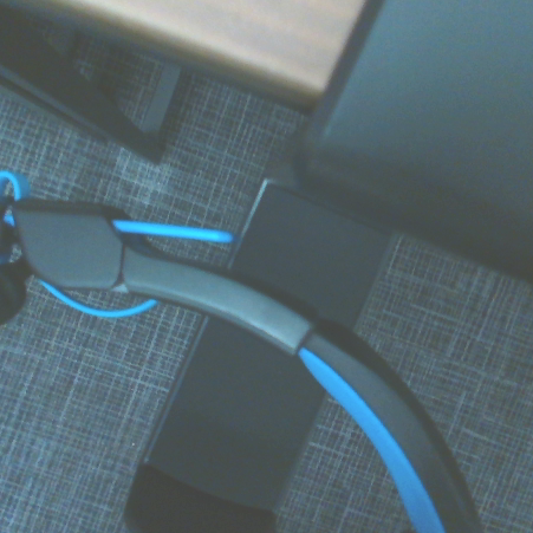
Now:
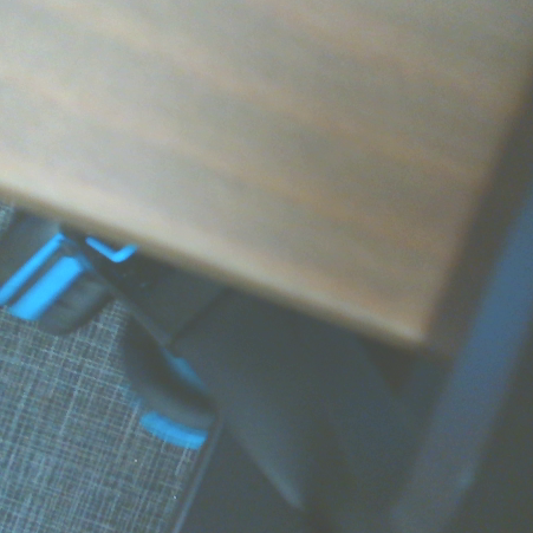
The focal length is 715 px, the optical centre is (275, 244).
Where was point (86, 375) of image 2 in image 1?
[86, 363]
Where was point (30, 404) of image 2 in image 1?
[31, 392]
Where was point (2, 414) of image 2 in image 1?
[5, 401]
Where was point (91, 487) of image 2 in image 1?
[90, 470]
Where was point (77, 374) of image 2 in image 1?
[77, 362]
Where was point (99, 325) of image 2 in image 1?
[99, 316]
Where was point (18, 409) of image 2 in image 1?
[20, 397]
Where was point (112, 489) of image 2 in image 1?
[110, 472]
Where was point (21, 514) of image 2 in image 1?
[22, 497]
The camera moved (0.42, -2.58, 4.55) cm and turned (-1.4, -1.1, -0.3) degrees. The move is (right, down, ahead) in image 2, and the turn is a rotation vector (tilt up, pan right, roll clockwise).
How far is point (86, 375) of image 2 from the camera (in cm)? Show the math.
Same point in image 1: (86, 363)
Lens distortion: small
Corrected for the turn = (86, 363) rotated by (1.4, 1.1, 0.3) degrees = (101, 344)
Parallax in y = 344 - 375 = -31 px
Pixels from centre = 344 - 244 = 100 px
Depth = (focal length * move down - pixels from centre * move ahead) / parallax = (715 * (-2.58) - 100 * 4.55) / (-31) = (-1844.7 - 455) / (-31) = -2299.7 / (-31) = 74.2 cm
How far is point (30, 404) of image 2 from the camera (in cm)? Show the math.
Same point in image 1: (31, 392)
Lens distortion: small
Corrected for the turn = (31, 392) rotated by (1.4, 1.1, 0.3) degrees = (47, 372)
Parallax in y = 372 - 404 = -32 px
Pixels from centre = 372 - 244 = 128 px
Depth = (focal length * move down - pixels from centre * move ahead) / parallax = (715 * (-2.58) - 128 * 4.55) / (-32) = (-1844.7 - 582.4) / (-32) = -2427.1 / (-32) = 75.8 cm
